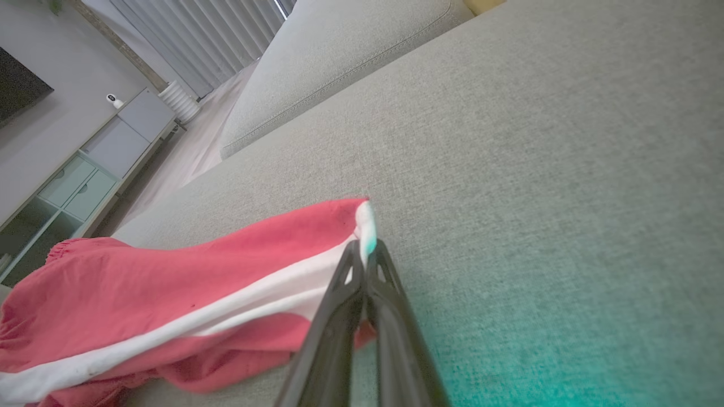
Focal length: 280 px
- quick q: the spot at [251, 291] farther from cam than the shorts located at [169, 293]? Reply YES or NO.
- NO.
- I'd like the distance from the camera to the spot at [124, 52]. I need it in metres.
- 2.672 m.
- Does the spot at [638, 85] lie farther from the camera than the spot at [207, 28]? Reply YES or NO.
- NO.
- Measured from the camera, is the spot at [285, 246] farther than the spot at [129, 384]? Reply YES or NO.
- NO.
- I'd like the distance from the camera to the spot at [467, 29]. I need it in metres.
- 0.237 m.
